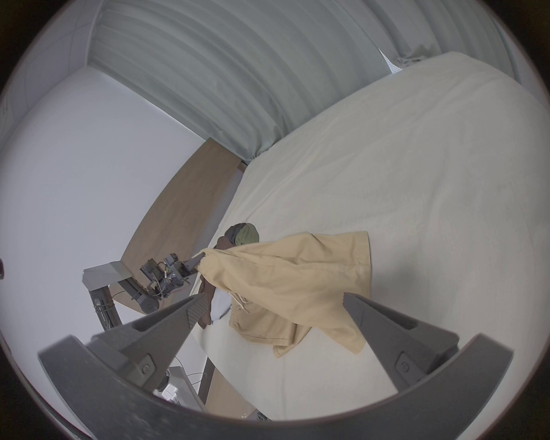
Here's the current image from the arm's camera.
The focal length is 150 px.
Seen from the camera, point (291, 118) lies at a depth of 1.001 meters.
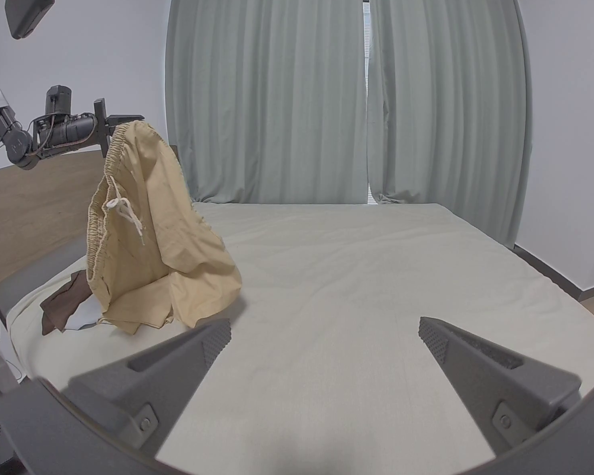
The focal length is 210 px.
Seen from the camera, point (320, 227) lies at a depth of 1.015 meters.
